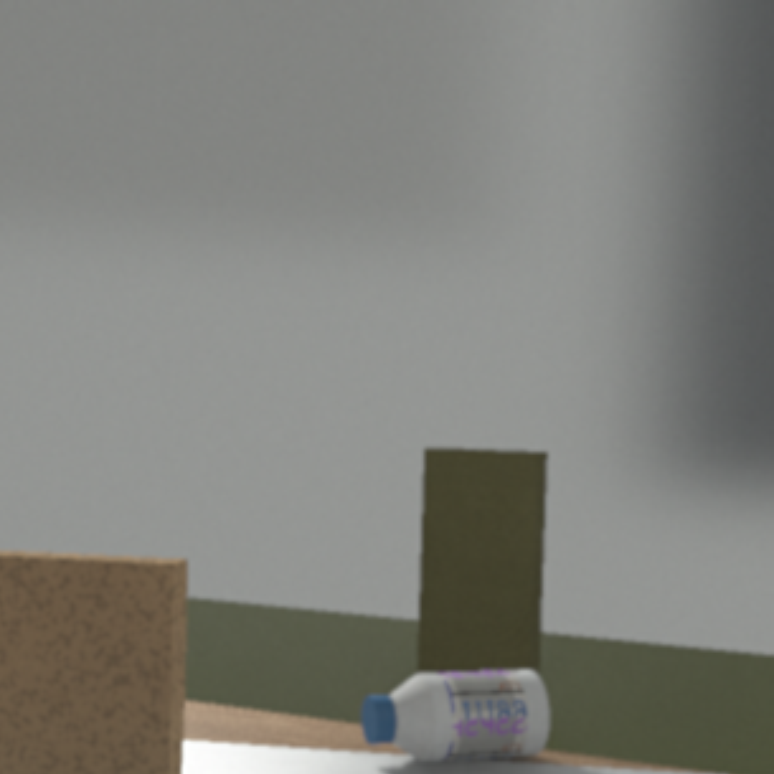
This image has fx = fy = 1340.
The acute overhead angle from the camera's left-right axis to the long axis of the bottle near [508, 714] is 19 degrees.
